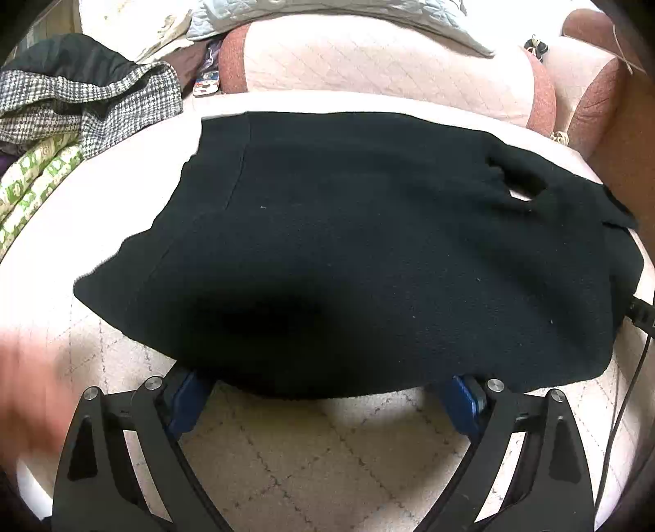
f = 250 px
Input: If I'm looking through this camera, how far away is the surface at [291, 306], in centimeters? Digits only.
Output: 10.5
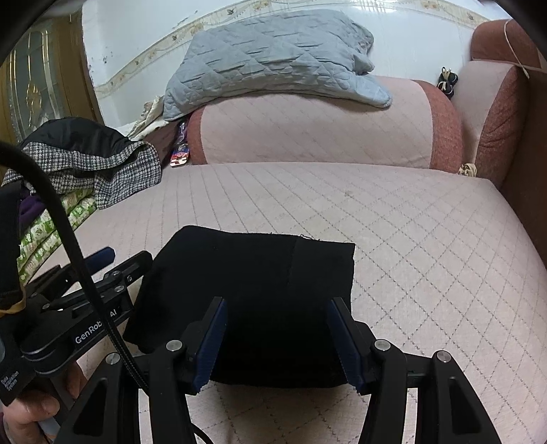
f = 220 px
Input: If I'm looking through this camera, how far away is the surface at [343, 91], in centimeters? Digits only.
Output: 39.9
